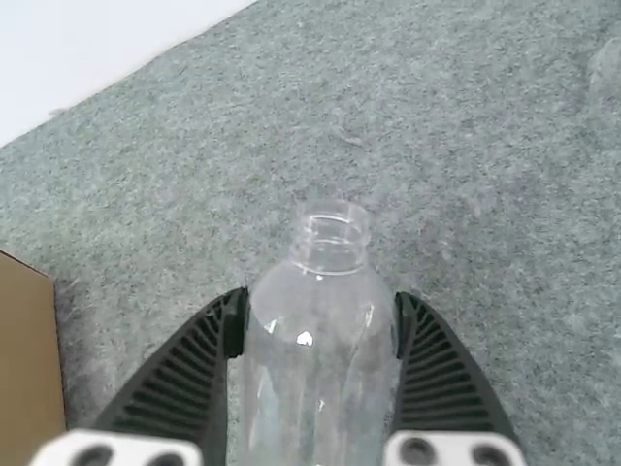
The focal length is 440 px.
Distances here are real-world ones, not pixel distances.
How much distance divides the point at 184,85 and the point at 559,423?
1.173ft

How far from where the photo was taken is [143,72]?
1.333 ft

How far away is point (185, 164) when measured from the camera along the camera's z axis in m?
0.330

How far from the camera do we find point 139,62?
0.420 meters

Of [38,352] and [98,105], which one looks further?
[98,105]

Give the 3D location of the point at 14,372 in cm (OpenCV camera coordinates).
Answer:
(-15.7, 7.1, 22.5)

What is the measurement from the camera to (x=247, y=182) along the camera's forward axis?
30.4 cm

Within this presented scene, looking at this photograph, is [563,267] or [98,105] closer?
[563,267]

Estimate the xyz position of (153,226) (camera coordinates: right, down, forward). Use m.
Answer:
(-0.116, -0.005, 0.307)

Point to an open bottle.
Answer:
(329,244)

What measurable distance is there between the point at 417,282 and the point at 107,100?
33.2 cm

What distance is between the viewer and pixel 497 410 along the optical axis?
0.085 metres

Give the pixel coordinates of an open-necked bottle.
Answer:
[320,360]

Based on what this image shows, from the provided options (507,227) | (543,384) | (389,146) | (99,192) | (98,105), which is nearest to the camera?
(543,384)

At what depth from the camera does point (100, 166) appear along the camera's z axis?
0.356 meters

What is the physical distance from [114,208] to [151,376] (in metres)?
0.267

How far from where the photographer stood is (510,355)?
206 mm

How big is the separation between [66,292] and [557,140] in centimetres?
32.7

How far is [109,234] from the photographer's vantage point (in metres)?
0.315
